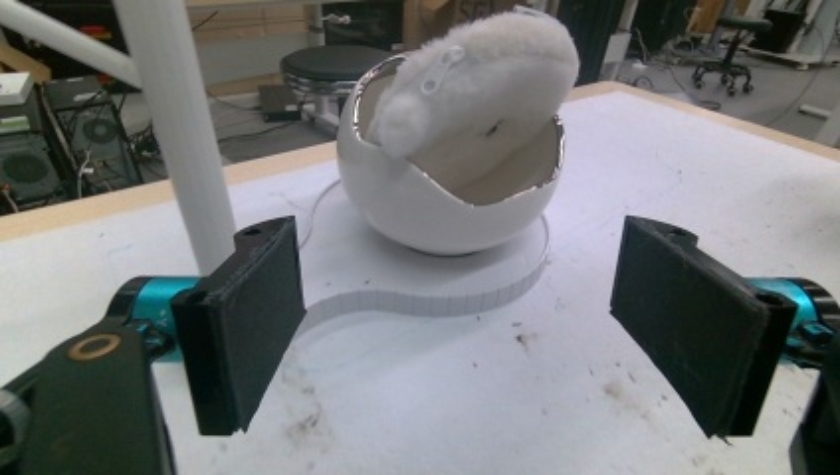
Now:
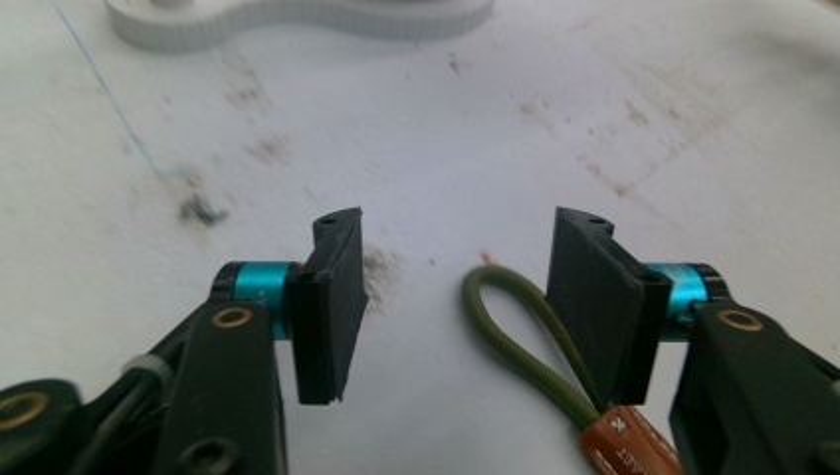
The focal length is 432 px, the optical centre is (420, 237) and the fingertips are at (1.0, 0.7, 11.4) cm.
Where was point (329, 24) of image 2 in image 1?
[386, 310]
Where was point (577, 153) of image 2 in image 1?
[690, 454]
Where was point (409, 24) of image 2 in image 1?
[467, 300]
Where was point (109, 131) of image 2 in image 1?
out of view
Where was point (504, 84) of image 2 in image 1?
[580, 356]
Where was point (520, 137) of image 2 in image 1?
[615, 439]
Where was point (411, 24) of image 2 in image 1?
[469, 300]
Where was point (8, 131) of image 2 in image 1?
out of view
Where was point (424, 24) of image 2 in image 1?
[484, 297]
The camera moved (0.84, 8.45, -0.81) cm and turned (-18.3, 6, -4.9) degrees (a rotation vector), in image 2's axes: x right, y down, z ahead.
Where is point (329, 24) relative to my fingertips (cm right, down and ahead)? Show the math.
Same point in image 1: (386, 310)
Lens distortion: small
Without the rotation = (386, 310) rotated by (18.3, -6, 4.9) degrees = (339, 166)
Shift in y = 166 − 24 = 142 px
Pixels from centre = 166 − 237 = -71 px
Depth = (focal length × move down − pixels from centre × move ahead) ÷ shift = (432 × 8.45 − (-71) × (-0.81)) ÷ 142 = (3650.4 − 57.51) ÷ 142 = 3592.89 ÷ 142 = 25.3 cm
Right of the camera = (x − centre x) × depth ÷ focal length = (329 − 420) × 25.3 ÷ 432 = -5.3 cm
Down from the camera = (y − centre y) × depth ÷ focal length = (24 − 237) × 25.3 ÷ 432 = -12.5 cm
From the fingertips = (right, down, depth) − fingertips = (-5.3, -12.5, 25.3) − (1.0, 0.7, 11.4) = (-6.3, -13.2, 13.9) cm
Would closing now pinch that exact spot? no
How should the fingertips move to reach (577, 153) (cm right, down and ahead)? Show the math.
Same point in image 1: (690, 454)
Lens distortion: small
Without the rotation = (690, 454) rotated by (18.3, -6, 4.9) degrees = (597, 311)
Shift in y = 311 − 153 = 158 px
Pixels from centre = 311 − 237 = 74 px
Depth = (focal length × move down − pixels from centre × move ahead) ÷ shift = (432 × 8.45 − 74 × (-0.81)) ÷ 158 = (3650.4 − (-59.94)) ÷ 158 = 3710.34 ÷ 158 = 23.5 cm
Right of the camera = (x − centre x) × depth ÷ focal length = (577 − 420) × 23.5 ÷ 432 = 8.5 cm
Down from the camera = (y − centre y) × depth ÷ focal length = (153 − 237) × 23.5 ÷ 432 = -4.6 cm
From the fingertips = (right, down, depth) − fingertips = (8.5, -4.6, 23.5) − (1.0, 0.7, 11.4) = (7.5, -5.3, 12.1) cm
Would closing now pinch that exact spot? no
